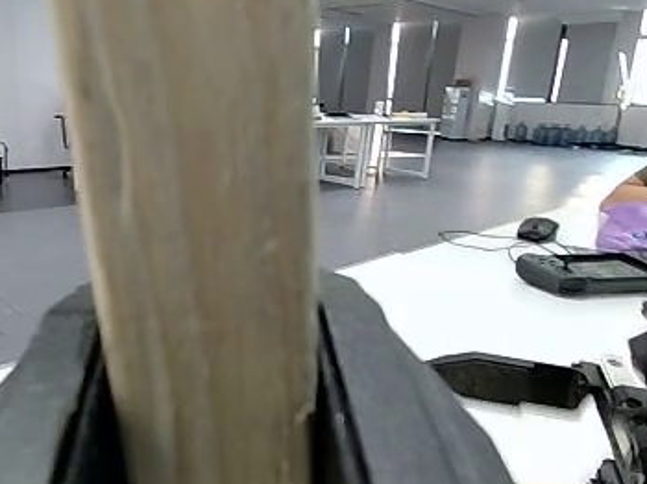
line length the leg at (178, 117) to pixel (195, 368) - 2.7 cm
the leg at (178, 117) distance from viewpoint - 5.6 cm
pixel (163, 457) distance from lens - 6.3 cm
